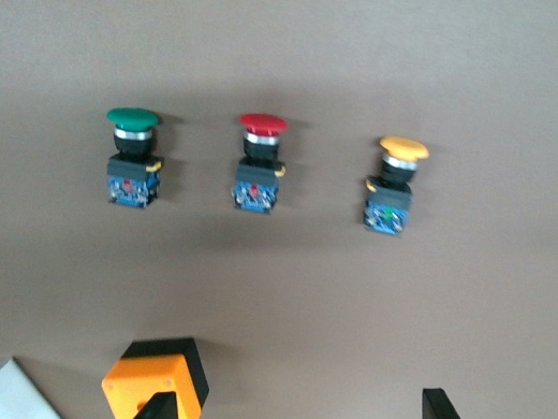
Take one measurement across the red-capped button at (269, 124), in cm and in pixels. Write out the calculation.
Real size ≈ 3.6 cm
Edge pixels: (241, 123), (287, 126)
Size in the image = √((287 - 241)² + (126 - 123)²) = 46 px
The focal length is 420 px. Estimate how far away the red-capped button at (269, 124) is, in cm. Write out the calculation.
Distance = focal length · real size / size in the image = 420 · 3.6 / 46 = 32.9 cm
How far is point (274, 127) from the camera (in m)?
0.326
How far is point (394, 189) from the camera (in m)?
0.349
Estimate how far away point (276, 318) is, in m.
0.432
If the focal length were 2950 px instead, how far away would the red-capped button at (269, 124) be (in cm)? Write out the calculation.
Distance = focal length · real size / size in the image = 2950 · 3.6 / 46 = 230.9 cm
